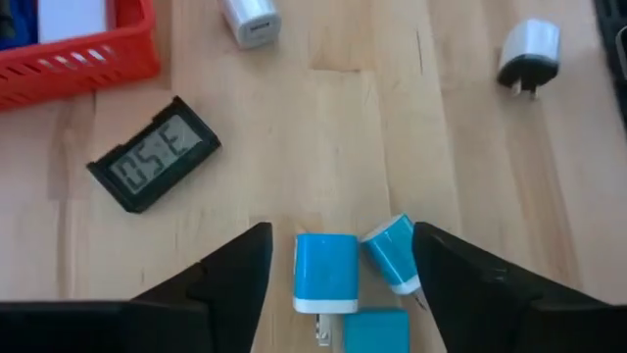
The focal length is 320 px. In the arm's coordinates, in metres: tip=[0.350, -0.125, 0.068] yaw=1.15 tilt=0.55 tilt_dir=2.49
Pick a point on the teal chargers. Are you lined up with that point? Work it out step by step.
Teal chargers: pixel (325, 272)
Going straight down, the gripper lands at: (322, 236)
Gap right in the picture ~ 0.001 m
Gap up in the picture ~ -0.018 m
Picture right, in the arm's axes = (cos(yaw), sin(yaw)) = (cos(1.15), sin(1.15)) = (0.408, 0.913)
Picture up, in the arm's axes = (-sin(yaw), cos(yaw)) = (-0.913, 0.408)
Move = gap right * picture right + gap up * picture up = 0.001 * (0.408, 0.913) + (-0.018) * (-0.913, 0.408) = (0.017, -0.006) m
Target = tip + move = (0.350, -0.125) + (0.017, -0.006) = (0.367, -0.131) m
Length of the move = sqrt(0.017**2 + (-0.006)**2) = 0.018 m
Lined up (within 0.02 m)? 0.018 < 0.02, so yes
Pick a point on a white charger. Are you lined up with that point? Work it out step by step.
White charger: pixel (250, 21)
Going straight down, the gripper lands at: (322, 236)
Gap right in the picture ~ -0.041 m
Gap up in the picture ~ 0.122 m
Picture right, in the arm's axes = (cos(yaw), sin(yaw)) = (cos(1.15), sin(1.15)) = (0.408, 0.913)
Picture up, in the arm's axes = (-sin(yaw), cos(yaw)) = (-0.913, 0.408)
Move = gap right * picture right + gap up * picture up = -0.041 * (0.408, 0.913) + 0.122 * (-0.913, 0.408) = (-0.128, 0.012) m
Target = tip + move = (0.350, -0.125) + (-0.128, 0.012) = (0.222, -0.113) m
Length of the move = sqrt((-0.128)**2 + 0.012**2) = 0.129 m
Lined up (within 0.02 m)? 0.129 >= 0.02, so no
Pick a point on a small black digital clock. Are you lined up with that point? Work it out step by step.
Small black digital clock: pixel (155, 167)
Going straight down, the gripper lands at: (322, 236)
Gap right in the picture ~ -0.090 m
Gap up in the picture ~ 0.037 m
Picture right, in the arm's axes = (cos(yaw), sin(yaw)) = (cos(1.15), sin(1.15)) = (0.408, 0.913)
Picture up, in the arm's axes = (-sin(yaw), cos(yaw)) = (-0.913, 0.408)
Move = gap right * picture right + gap up * picture up = -0.090 * (0.408, 0.913) + 0.037 * (-0.913, 0.408) = (-0.071, -0.067) m
Target = tip + move = (0.350, -0.125) + (-0.071, -0.067) = (0.279, -0.192) m
Length of the move = sqrt((-0.071)**2 + (-0.067)**2) = 0.098 m
Lined up (within 0.02 m)? 0.098 >= 0.02, so no
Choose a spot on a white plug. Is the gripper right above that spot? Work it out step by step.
White plug: pixel (529, 53)
Going straight down, the gripper lands at: (322, 236)
Gap right in the picture ~ 0.137 m
Gap up in the picture ~ 0.116 m
Picture right, in the arm's axes = (cos(yaw), sin(yaw)) = (cos(1.15), sin(1.15)) = (0.408, 0.913)
Picture up, in the arm's axes = (-sin(yaw), cos(yaw)) = (-0.913, 0.408)
Move = gap right * picture right + gap up * picture up = 0.137 * (0.408, 0.913) + 0.116 * (-0.913, 0.408) = (-0.050, 0.172) m
Target = tip + move = (0.350, -0.125) + (-0.050, 0.172) = (0.300, 0.047) m
Length of the move = sqrt((-0.050)**2 + 0.172**2) = 0.179 m
Lined up (within 0.02 m)? 0.179 >= 0.02, so no
